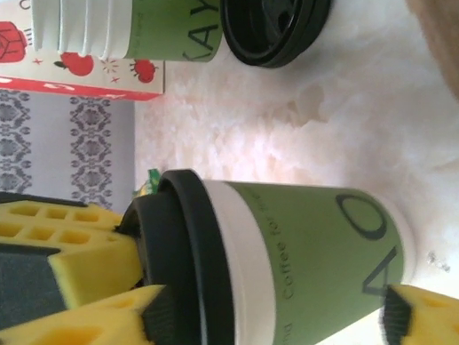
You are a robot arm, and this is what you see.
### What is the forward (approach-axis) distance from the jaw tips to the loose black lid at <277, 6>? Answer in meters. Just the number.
0.188

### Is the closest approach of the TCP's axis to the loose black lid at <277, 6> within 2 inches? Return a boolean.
False

